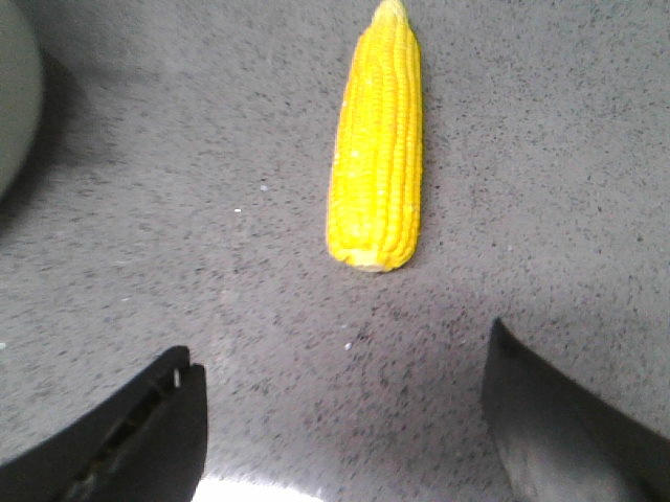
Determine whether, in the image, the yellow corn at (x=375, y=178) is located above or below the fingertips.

above

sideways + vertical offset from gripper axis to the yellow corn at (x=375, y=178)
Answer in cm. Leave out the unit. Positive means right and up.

+1.9, +0.4

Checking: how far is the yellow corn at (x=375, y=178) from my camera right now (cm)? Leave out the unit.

27.7

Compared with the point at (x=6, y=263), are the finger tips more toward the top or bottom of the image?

bottom

